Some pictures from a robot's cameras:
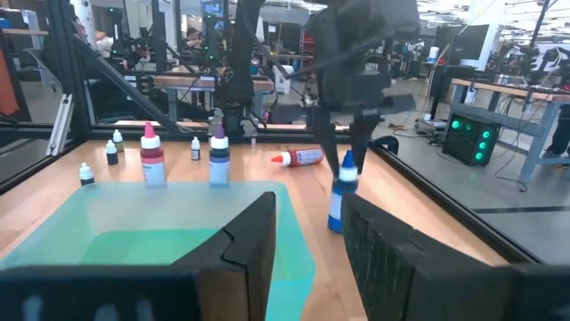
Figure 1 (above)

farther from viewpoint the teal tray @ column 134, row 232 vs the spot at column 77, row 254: The teal tray @ column 134, row 232
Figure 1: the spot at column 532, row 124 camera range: 2.64 meters
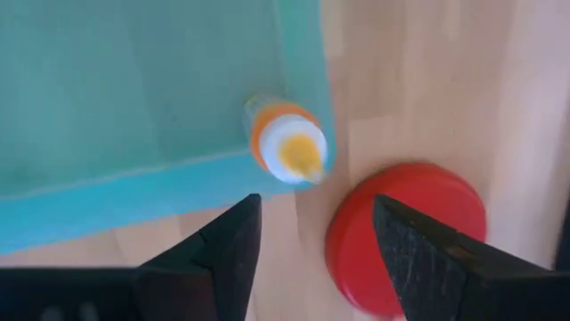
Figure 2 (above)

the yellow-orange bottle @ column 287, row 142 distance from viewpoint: 0.12 meters
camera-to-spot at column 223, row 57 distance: 0.19 meters
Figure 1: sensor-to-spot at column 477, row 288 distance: 0.04 meters
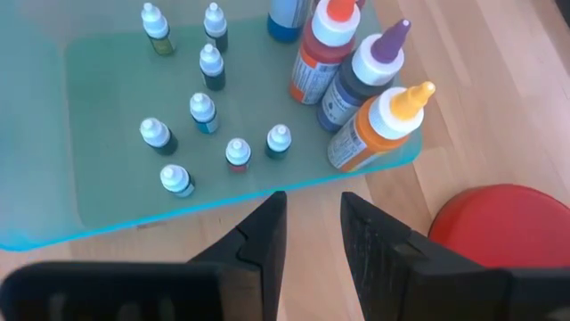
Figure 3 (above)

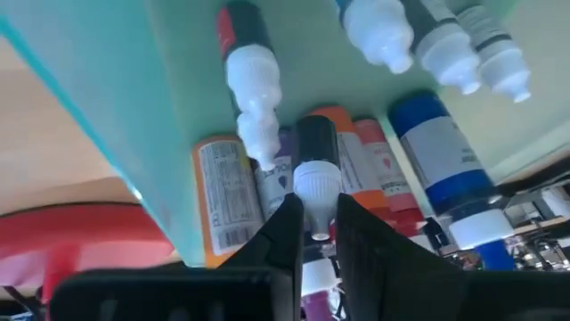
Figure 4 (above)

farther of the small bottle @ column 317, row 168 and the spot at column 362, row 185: The spot at column 362, row 185
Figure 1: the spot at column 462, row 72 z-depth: 3.44 meters
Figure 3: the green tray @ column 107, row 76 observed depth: 0.24 meters
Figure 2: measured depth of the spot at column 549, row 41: 0.24 meters
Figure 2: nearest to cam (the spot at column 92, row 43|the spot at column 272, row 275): The spot at column 92, row 43
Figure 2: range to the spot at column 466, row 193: 0.23 meters
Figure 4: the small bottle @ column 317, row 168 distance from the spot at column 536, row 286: 0.07 meters
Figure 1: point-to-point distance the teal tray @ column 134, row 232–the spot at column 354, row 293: 0.29 meters
